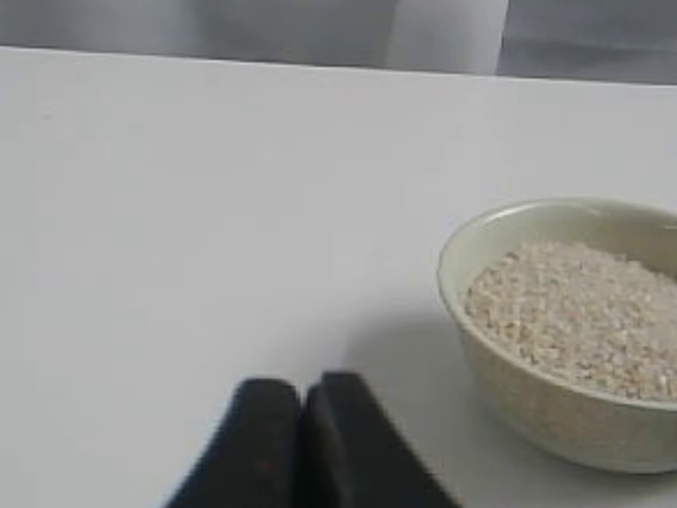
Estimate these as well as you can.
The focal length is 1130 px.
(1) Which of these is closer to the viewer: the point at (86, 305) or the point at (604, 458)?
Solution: the point at (604, 458)
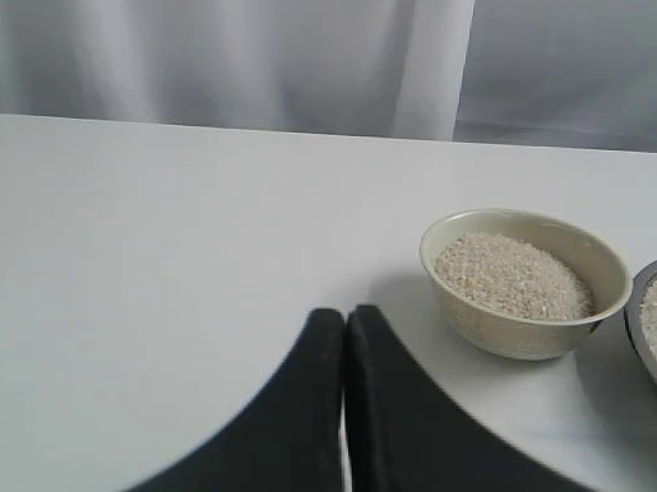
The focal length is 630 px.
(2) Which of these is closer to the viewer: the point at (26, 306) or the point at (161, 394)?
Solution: the point at (161, 394)
